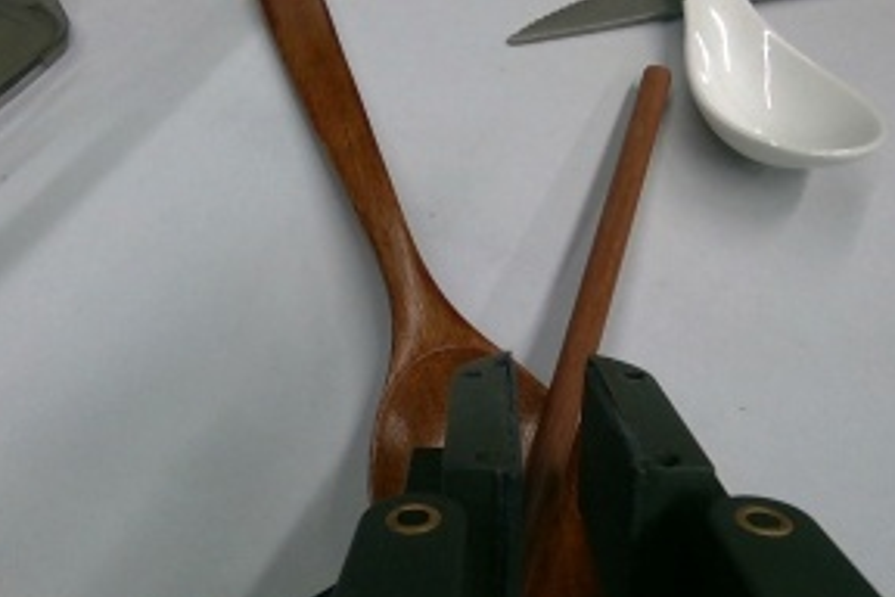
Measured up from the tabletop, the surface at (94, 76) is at 0.0 centimeters.
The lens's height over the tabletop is 13.0 centimeters.
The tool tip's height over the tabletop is 2.5 centimeters.
